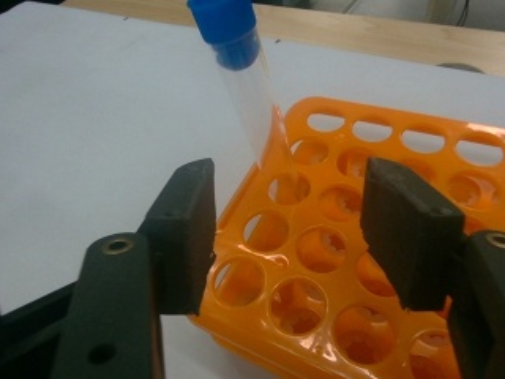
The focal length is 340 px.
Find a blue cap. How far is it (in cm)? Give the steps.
Position in the image: (224, 18)
Edges: (196, 22), (254, 22)
Size in the image = 254 - 196 = 58 px
Physical size ≈ 1.5 cm
Depth = focal length * physical size / size in the image = 340 * 1.5 / 58 = 8.8 cm
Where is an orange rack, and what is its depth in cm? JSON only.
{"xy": [300, 310], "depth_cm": 11.3}
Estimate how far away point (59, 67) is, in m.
0.340
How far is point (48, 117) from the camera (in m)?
0.288
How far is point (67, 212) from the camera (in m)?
0.218
